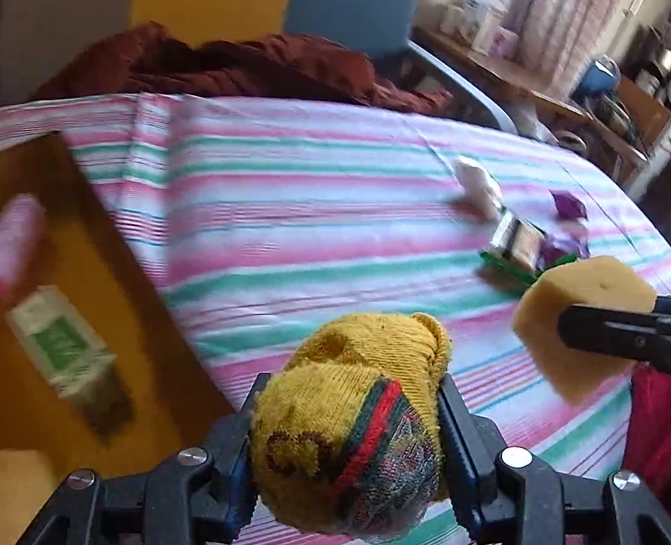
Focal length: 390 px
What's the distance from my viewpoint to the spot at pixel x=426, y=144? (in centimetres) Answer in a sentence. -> The z-distance from the camera to the spot at pixel x=426, y=144 is 47.7 cm.
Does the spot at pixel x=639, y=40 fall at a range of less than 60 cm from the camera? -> no
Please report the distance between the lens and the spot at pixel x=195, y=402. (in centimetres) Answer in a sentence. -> In camera coordinates, the spot at pixel x=195, y=402 has a depth of 18.4 cm.
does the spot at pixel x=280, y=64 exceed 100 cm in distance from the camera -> no
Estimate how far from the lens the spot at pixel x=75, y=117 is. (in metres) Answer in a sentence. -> The spot at pixel x=75, y=117 lies at roughly 0.333 m from the camera.
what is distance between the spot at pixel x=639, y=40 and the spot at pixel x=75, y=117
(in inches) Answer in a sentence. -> Going straight from the spot at pixel x=639, y=40 to the spot at pixel x=75, y=117 covers 104.2 in.
